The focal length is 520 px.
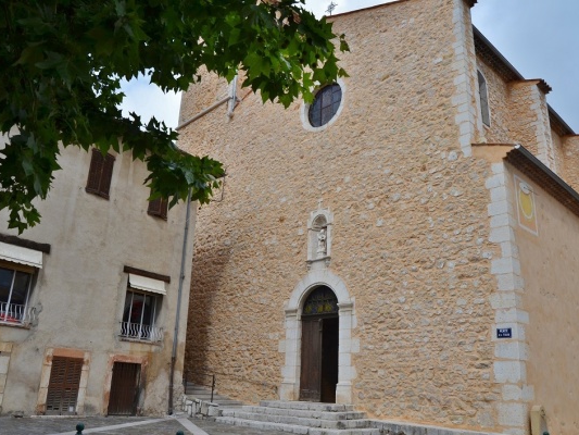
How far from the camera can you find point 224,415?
10.6m

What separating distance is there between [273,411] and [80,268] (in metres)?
4.61

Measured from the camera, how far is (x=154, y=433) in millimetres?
8070

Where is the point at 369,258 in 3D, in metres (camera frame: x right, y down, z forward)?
(1.59, 0.81, 10.25)

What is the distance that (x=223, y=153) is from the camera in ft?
50.4

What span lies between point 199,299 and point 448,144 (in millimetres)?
7996

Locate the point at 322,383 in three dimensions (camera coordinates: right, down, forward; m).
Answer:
(0.68, 3.45, 10.80)

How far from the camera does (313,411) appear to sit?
932 centimetres

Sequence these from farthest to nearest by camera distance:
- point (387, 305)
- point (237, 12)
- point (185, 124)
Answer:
point (185, 124) → point (387, 305) → point (237, 12)

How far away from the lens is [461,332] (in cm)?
847

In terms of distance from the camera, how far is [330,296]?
434 inches

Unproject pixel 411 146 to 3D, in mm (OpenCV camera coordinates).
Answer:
(2411, -1410, 10232)

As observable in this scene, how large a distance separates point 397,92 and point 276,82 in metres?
7.60

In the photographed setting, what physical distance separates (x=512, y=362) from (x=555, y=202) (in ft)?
12.9

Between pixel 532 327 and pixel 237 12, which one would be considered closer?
pixel 237 12

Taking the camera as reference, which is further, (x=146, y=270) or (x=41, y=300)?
(x=146, y=270)

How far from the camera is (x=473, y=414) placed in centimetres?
797

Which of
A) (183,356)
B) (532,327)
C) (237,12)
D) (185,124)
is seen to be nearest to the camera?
(237,12)

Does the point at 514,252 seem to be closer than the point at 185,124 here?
Yes

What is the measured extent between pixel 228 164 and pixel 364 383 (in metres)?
7.78

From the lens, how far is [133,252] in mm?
10920

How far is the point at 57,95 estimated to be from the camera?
3.56 metres

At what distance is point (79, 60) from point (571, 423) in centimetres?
927
